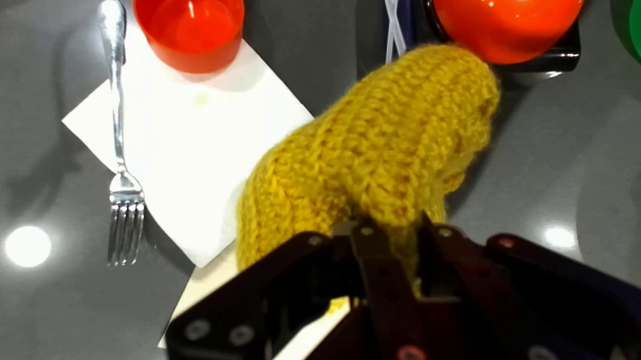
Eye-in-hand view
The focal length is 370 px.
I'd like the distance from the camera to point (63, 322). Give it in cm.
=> Roughly 30.2 cm.
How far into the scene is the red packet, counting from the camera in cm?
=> No red packet in view.
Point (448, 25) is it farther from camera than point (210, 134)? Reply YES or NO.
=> NO.
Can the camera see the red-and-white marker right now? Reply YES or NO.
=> NO.
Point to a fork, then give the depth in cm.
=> (125, 188), 30.0 cm
